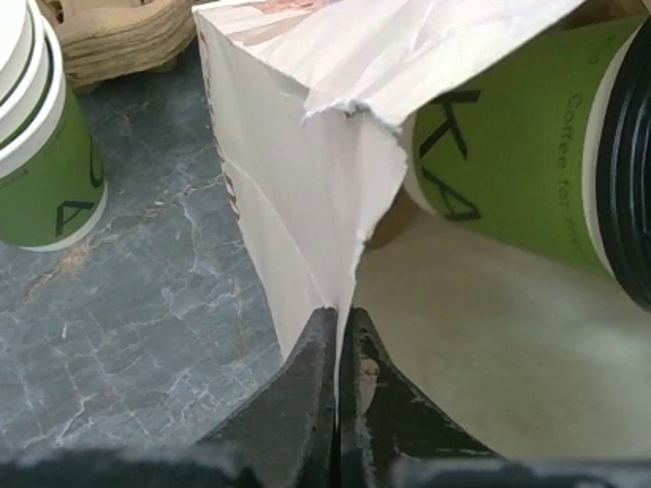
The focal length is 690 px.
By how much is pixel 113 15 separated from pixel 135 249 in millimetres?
114

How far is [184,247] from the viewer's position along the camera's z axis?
353 millimetres

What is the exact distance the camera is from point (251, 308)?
0.342 m

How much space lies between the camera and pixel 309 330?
12.8 centimetres

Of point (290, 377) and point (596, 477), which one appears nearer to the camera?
point (596, 477)

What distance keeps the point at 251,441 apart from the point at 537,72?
0.136m

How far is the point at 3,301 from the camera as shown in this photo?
1.126 feet

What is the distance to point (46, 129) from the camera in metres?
0.261

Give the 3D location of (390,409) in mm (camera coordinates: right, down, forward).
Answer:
(9, 22, 91)

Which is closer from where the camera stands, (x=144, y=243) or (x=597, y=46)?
(x=597, y=46)

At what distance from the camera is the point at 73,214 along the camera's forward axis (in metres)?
0.328

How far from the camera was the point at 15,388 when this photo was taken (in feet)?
1.077

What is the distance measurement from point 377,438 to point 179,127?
32.1cm

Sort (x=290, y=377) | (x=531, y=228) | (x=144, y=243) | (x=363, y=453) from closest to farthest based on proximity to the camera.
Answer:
(x=363, y=453) → (x=290, y=377) → (x=531, y=228) → (x=144, y=243)

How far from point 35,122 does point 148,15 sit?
0.091m

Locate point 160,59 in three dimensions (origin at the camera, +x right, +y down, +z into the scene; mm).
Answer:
(-82, -92, 345)

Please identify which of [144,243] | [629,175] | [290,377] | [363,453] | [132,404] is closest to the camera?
[363,453]

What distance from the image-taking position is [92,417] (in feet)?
1.060

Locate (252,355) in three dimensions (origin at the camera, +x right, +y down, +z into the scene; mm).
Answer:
(-35, 54, 333)

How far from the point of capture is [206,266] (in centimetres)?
35.0

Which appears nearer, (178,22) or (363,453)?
(363,453)

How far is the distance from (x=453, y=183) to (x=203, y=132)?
0.655 feet

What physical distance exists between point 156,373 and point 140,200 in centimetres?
9.2
